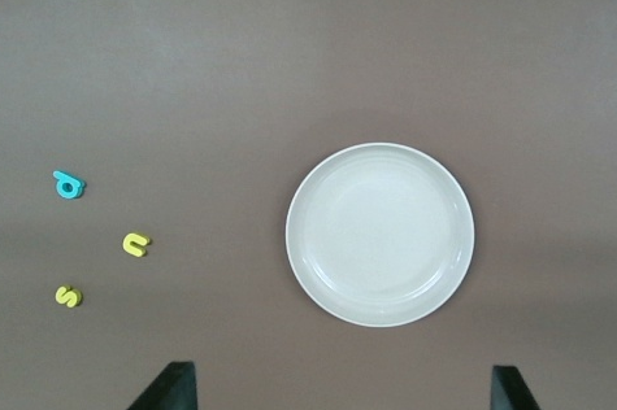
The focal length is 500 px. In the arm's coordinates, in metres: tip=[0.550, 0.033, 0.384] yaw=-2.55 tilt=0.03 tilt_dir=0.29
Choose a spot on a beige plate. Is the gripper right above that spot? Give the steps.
Beige plate: at (379, 234)
Spot straight below the gripper: (377, 211)
Offset right in the image ≈ 0.003 m
Offset up in the image ≈ -0.025 m
Image right, in the arm's axes = (cos(yaw), sin(yaw)) = (cos(-2.55), sin(-2.55)) = (-0.830, -0.558)
Image up, in the arm's axes = (-sin(yaw), cos(yaw)) = (0.558, -0.830)
Move = offset right · image right + offset up · image up = 0.003 · (-0.830, -0.558) + (-0.025) · (0.558, -0.830) = (-0.016, 0.019) m
Goal = tip + move = (0.550, 0.033) + (-0.016, 0.019) = (0.534, 0.052) m
Length of the move = √((-0.016)² + 0.019²) = 0.025 m
Lined up (within 0.02 m)? 0.025 ≥ 0.02, so no
